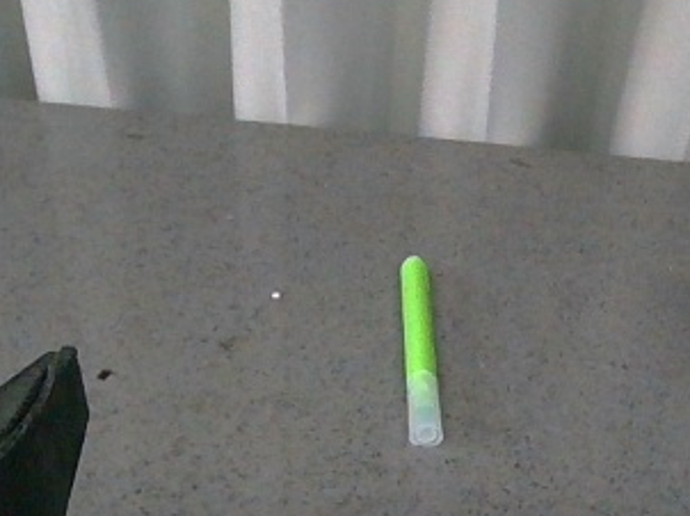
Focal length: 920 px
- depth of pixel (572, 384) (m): 0.471
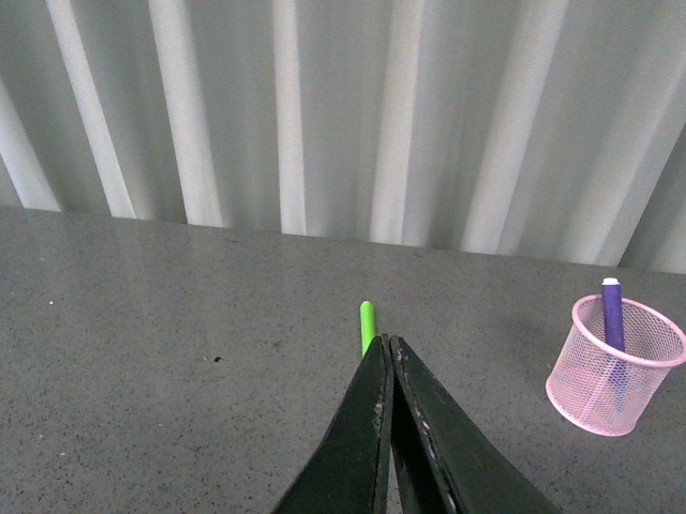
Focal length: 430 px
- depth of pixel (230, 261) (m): 0.614
